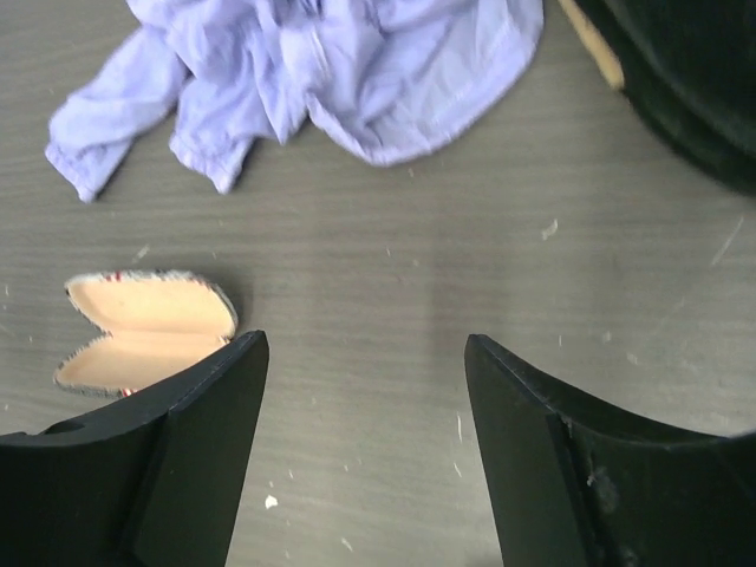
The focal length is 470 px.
Find: distance between gripper tips and the cloth at column 392, row 76.
A: 9.4 inches B: 6.3 inches

A

